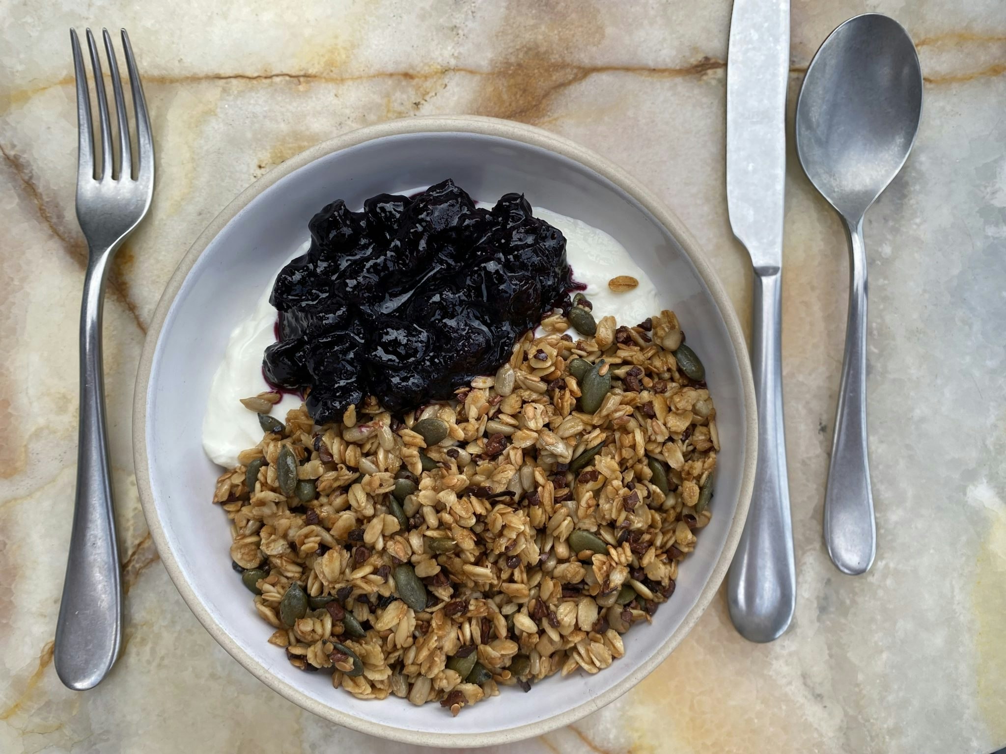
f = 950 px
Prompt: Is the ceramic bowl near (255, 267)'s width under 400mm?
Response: yes

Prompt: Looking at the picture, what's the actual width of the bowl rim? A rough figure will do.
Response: 177mm

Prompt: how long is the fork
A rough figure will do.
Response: 204mm

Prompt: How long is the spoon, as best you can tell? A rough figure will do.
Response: 180mm

